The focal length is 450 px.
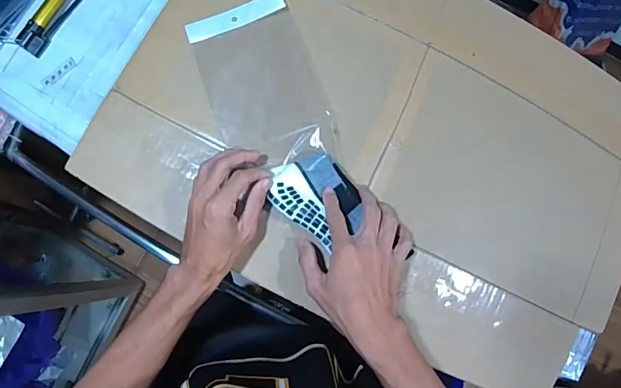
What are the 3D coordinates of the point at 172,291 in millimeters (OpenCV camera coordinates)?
(-148, 110, 474)

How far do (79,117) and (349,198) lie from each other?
0.374 metres

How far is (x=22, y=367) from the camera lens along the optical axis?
2.634 feet

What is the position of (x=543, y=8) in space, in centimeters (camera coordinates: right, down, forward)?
(89.7, -65.1, 142.1)

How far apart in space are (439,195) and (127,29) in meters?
0.488

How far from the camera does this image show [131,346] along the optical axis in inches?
17.48

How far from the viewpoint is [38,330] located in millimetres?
846

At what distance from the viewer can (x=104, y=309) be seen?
131.1 centimetres

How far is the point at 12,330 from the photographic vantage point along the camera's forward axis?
2.178 feet

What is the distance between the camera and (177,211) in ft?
1.781

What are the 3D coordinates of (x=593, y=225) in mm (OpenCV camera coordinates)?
(422, 58, 576)

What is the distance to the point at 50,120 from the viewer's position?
1.787 feet

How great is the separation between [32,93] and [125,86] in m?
0.150

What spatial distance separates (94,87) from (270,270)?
0.346m

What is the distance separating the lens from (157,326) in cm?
45.9

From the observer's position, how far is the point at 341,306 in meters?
0.460
